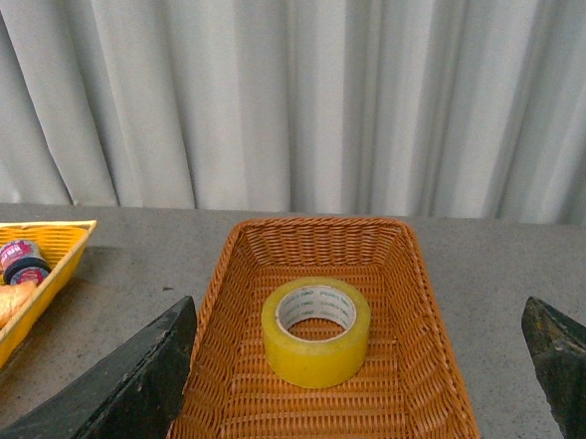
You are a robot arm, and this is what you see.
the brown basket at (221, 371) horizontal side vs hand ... Left
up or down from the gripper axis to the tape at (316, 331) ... Down
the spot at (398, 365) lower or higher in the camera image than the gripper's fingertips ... Lower
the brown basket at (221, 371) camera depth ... 39.0 centimetres
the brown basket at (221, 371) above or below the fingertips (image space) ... Below
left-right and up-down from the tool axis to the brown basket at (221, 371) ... Left by 10.5 centimetres / down by 25.7 centimetres
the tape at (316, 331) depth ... 45.4 centimetres
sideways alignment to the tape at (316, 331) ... Left by 1.1 centimetres
